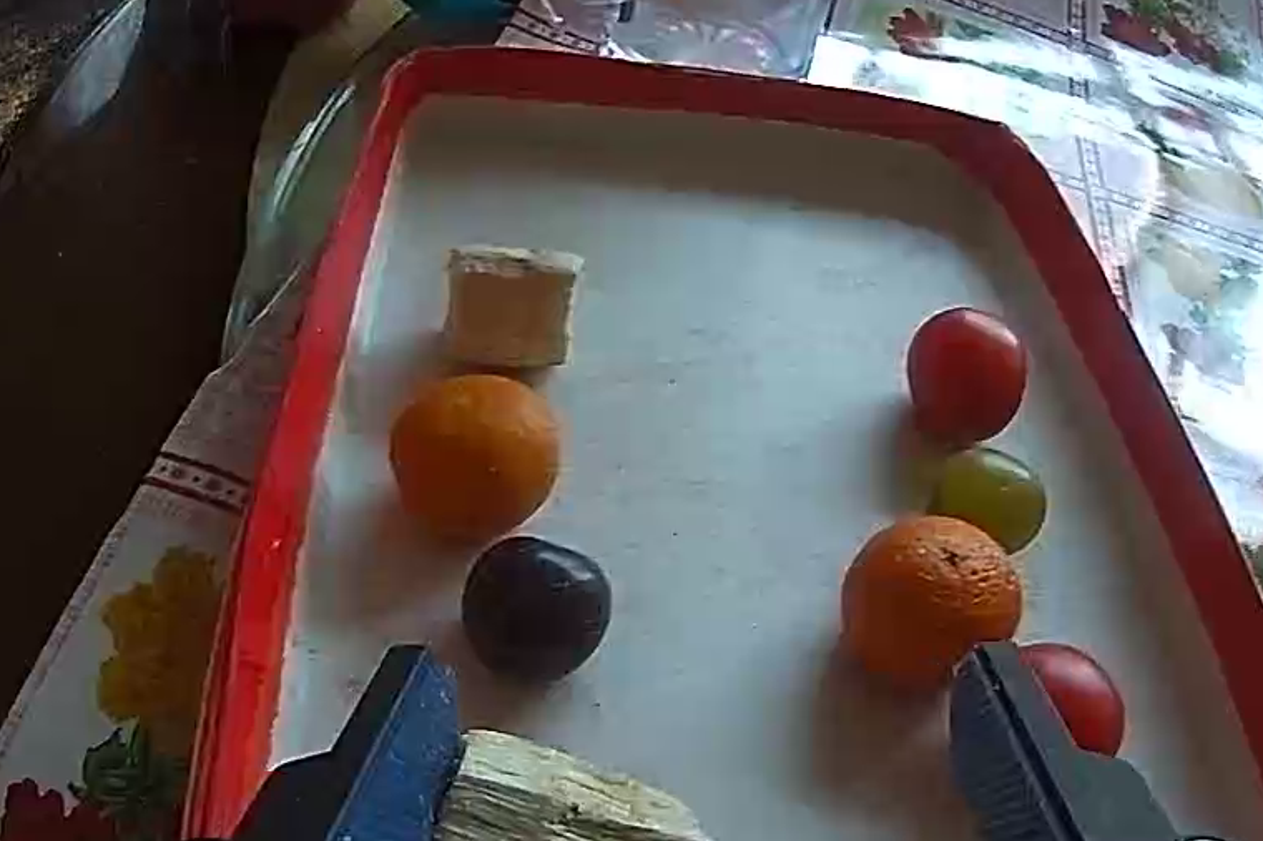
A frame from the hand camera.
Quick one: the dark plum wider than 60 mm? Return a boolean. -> false
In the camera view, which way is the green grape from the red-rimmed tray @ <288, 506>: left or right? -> right
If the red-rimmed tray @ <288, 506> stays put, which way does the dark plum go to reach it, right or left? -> left
